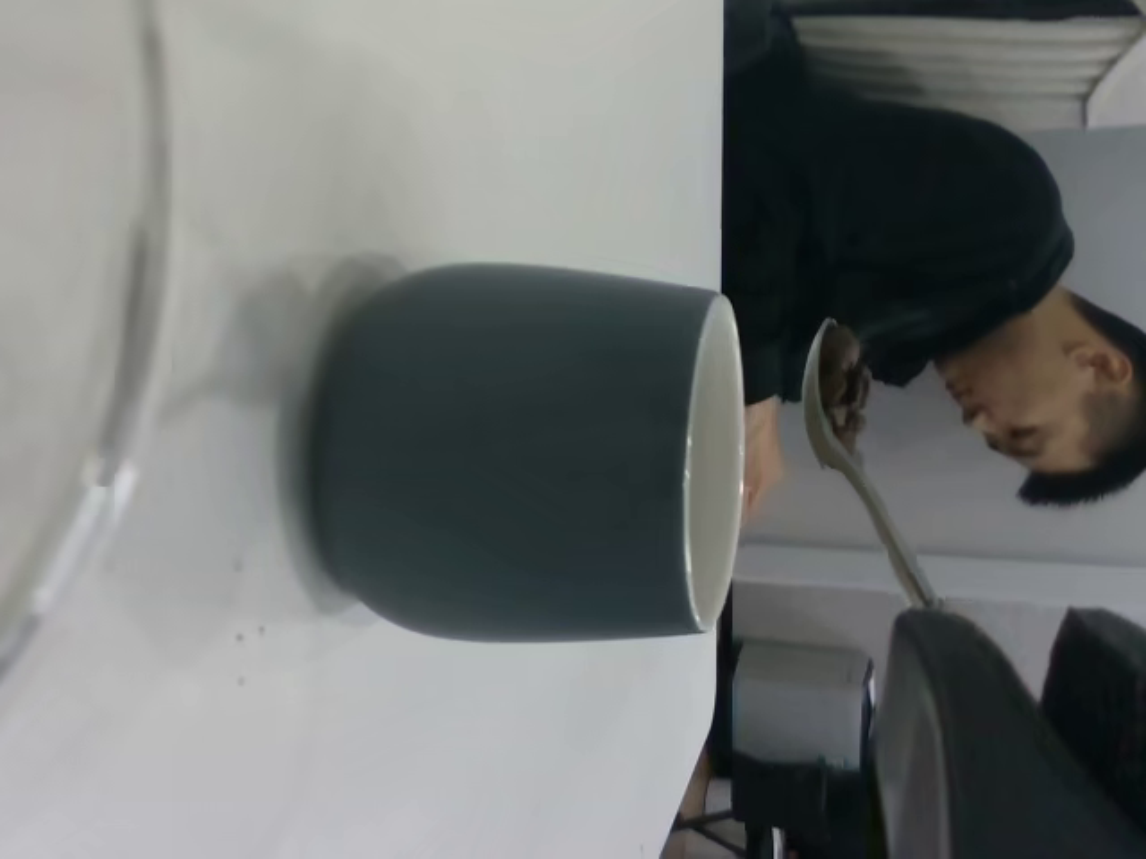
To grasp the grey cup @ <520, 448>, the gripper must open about 108 millimetres.
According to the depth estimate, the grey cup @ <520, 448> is 228 millimetres from the camera.
